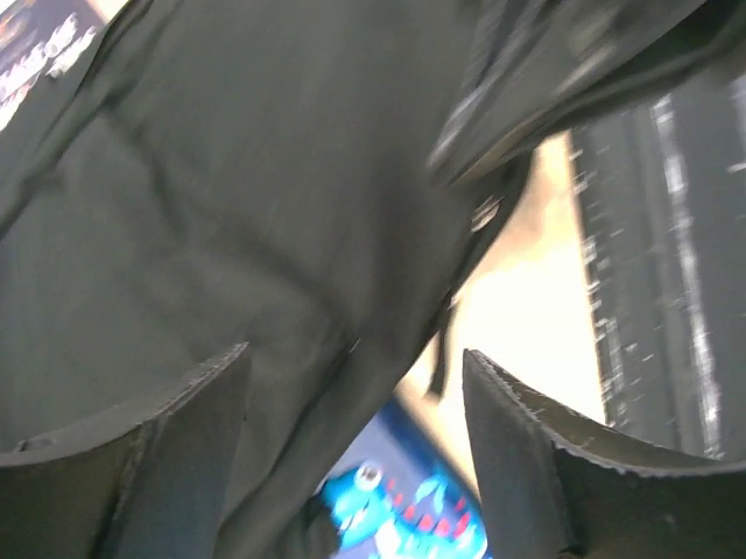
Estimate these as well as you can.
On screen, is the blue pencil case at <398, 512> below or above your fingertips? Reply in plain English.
The blue pencil case at <398, 512> appears below the fingertips in the picture.
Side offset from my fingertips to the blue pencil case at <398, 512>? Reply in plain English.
With respect to the gripper tips, the lateral displacement of the blue pencil case at <398, 512> is 18 mm to the right.
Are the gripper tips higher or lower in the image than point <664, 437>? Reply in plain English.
In the image, the gripper tips appear higher than point <664, 437>.
